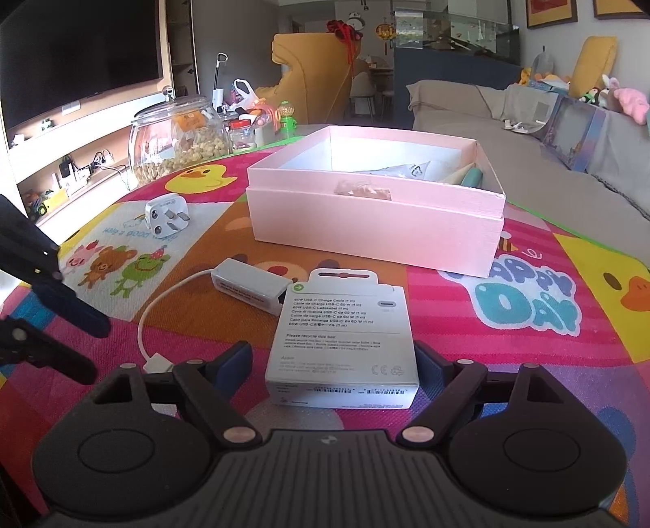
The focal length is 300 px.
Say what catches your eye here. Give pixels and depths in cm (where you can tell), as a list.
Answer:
- white cable box [343,345]
- pink box [373,227]: 21.8 cm

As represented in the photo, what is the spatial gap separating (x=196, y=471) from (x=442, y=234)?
0.20 m

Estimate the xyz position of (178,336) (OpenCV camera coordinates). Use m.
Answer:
(-0.098, 0.041, 0.178)

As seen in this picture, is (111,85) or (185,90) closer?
(111,85)

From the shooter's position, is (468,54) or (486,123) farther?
(468,54)

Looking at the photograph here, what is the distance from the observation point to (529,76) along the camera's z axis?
1.38 m

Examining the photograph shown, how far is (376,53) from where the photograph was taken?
3.85m

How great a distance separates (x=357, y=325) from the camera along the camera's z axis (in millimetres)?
145

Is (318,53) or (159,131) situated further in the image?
(318,53)

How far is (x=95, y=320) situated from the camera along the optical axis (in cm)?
14.2

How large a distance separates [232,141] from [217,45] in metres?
2.98

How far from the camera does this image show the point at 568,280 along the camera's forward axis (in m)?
0.22

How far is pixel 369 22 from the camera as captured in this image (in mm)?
3789

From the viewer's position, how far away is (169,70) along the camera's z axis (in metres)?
2.01

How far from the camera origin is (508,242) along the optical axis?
0.26 metres

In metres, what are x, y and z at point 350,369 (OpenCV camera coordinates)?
(0.009, 0.040, 0.123)

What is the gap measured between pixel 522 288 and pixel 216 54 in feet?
12.32

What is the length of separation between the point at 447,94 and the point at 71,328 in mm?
2127
